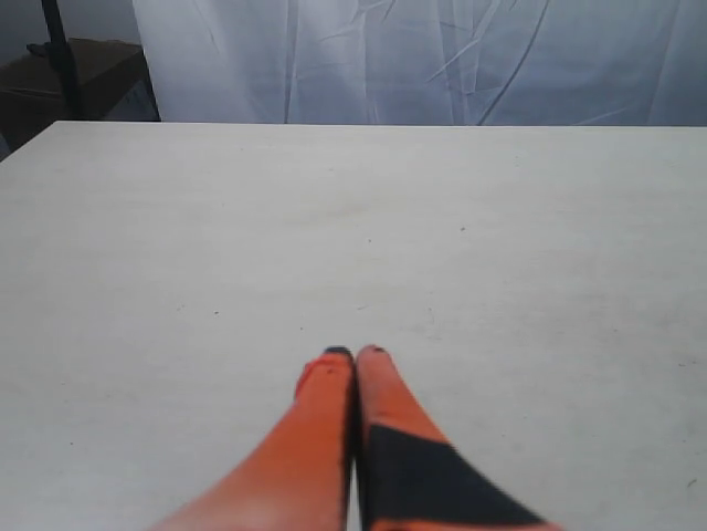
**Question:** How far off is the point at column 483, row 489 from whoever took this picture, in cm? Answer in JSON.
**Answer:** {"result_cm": 7}

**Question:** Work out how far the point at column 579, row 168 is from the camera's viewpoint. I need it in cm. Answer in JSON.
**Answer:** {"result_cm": 57}

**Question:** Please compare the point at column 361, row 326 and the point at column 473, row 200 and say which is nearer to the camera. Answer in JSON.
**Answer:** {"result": "point at column 361, row 326"}

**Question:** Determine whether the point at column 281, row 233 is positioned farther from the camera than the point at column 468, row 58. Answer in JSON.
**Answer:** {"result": false}

